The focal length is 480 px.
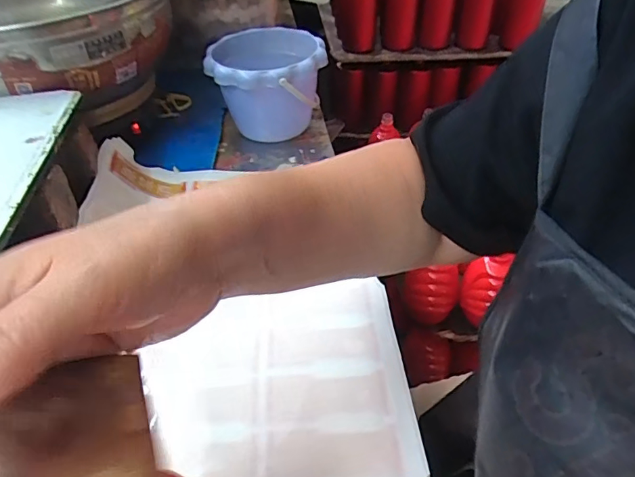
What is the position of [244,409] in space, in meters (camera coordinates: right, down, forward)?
(-0.055, 0.129, 0.363)

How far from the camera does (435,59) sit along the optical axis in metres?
1.252

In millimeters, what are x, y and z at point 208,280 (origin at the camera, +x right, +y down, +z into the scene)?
(-46, 18, 203)

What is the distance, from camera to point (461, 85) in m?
1.228

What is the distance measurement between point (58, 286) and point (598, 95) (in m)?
0.228

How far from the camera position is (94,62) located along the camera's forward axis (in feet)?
1.602

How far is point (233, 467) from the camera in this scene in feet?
1.083

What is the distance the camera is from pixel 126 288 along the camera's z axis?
0.540 ft

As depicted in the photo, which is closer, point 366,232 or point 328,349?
point 366,232

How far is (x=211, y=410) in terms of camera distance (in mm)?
362

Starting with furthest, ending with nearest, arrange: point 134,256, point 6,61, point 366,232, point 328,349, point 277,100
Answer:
point 277,100 → point 6,61 → point 328,349 → point 366,232 → point 134,256

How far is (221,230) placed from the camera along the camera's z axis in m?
0.201

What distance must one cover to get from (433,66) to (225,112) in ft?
2.412

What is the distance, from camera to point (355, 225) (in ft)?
0.925

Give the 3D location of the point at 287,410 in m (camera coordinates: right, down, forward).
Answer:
(-0.023, 0.130, 0.361)

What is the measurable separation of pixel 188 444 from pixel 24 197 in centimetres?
22.1

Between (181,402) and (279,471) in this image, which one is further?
(181,402)

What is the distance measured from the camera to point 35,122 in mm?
437

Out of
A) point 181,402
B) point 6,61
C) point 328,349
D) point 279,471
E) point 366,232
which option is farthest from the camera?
point 6,61

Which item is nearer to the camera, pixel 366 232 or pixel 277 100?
pixel 366 232

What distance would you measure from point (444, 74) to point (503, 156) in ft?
3.665

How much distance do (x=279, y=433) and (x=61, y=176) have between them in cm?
28.4

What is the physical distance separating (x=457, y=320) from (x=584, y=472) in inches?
27.94
